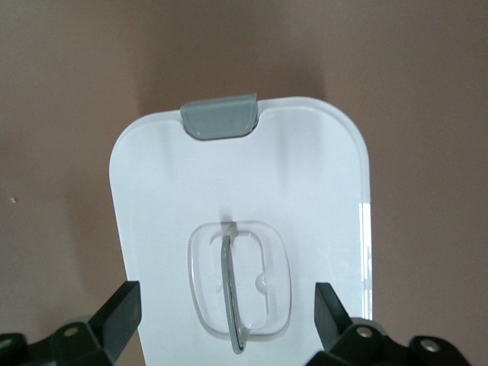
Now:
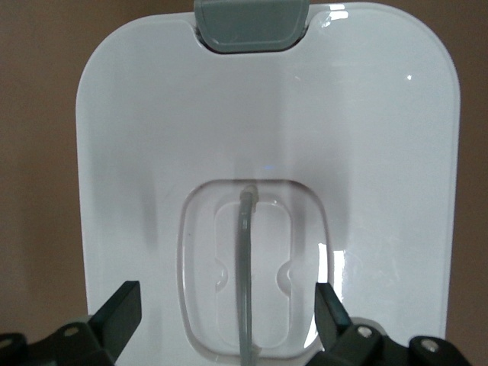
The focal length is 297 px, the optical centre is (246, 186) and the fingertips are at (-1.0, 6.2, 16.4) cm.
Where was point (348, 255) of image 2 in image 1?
[300, 268]
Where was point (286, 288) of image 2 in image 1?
[262, 290]
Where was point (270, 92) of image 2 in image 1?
[238, 164]
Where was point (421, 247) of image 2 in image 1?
[347, 260]
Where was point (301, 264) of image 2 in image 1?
[271, 274]
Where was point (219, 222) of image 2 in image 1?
[213, 249]
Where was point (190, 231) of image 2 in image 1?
[195, 256]
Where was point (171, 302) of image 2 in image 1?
[188, 301]
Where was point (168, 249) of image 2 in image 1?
[181, 267]
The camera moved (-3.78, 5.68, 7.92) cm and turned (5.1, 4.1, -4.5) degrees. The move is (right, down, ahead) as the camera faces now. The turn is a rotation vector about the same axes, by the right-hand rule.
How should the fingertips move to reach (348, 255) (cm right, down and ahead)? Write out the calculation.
In image 1: (300, 268)
Lens distortion: small
Without the rotation = (300, 268) rotated by (-5.1, -4.1, 4.5) degrees = (272, 300)
Parallax in x = 272 - 348 = -76 px
Pixels from centre = 272 - 246 = 26 px
Depth = (focal length × move right - pixels from centre × move ahead) / parallax = (297 × (-3.78) - 26 × 7.92) / (-76) = (-1122.66 - 205.92) / (-76) = -1328.58 / (-76) = 17.5 cm
Right of the camera = (x - centre x) × depth / focal length = (348 - 246) × 17.5 / 297 = 6.0 cm
Down from the camera = (y - centre y) × depth / focal length = (255 - 186) × 17.5 / 297 = 4.1 cm
Offset = (right, down, depth) - fingertips = (6.0, 4.1, 17.5) - (-1.0, 6.2, 16.4) = (7.0, -2.1, 1.1) cm
Between the fingers? no
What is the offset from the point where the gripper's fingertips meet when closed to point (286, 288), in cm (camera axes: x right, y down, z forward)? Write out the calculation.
In image 1: (262, 290)
Lens distortion: small
Without the rotation = (262, 290) rotated by (-5.1, -4.1, 4.5) degrees = (231, 321)
Parallax in x = 231 - 286 = -55 px
Pixels from centre = 231 - 246 = -15 px
Depth = (focal length × move right - pixels from centre × move ahead) / parallax = (297 × (-3.78) - (-15) × 7.92) / (-55) = (-1122.66 - (-118.8)) / (-55) = -1003.86 / (-55) = 18.3 cm
Right of the camera = (x - centre x) × depth / focal length = (286 - 246) × 18.3 / 297 = 2.5 cm
Down from the camera = (y - centre y) × depth / focal length = (288 - 186) × 18.3 / 297 = 6.3 cm
Offset = (right, down, depth) - fingertips = (2.5, 6.3, 18.3) - (-1.0, 6.2, 16.4) = (3.5, 0.1, 1.9) cm
Between the fingers? no
